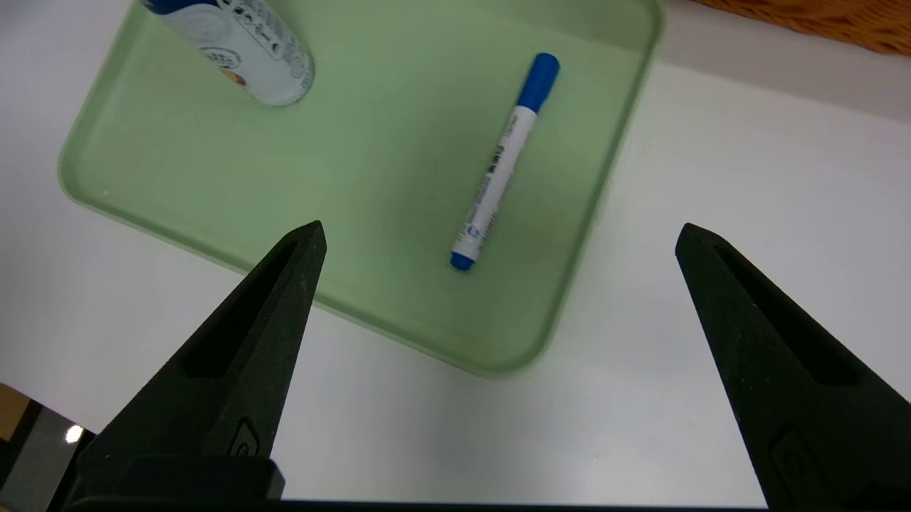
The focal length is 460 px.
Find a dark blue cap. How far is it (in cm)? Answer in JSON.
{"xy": [545, 66], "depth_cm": 28.8}
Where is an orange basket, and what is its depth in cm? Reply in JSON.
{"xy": [868, 23], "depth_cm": 25.6}
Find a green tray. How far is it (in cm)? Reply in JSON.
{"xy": [216, 169], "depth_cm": 33.2}
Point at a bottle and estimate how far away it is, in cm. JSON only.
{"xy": [235, 29], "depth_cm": 25.1}
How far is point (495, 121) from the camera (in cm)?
30.4
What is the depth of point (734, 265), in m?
0.098
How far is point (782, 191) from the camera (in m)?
0.272
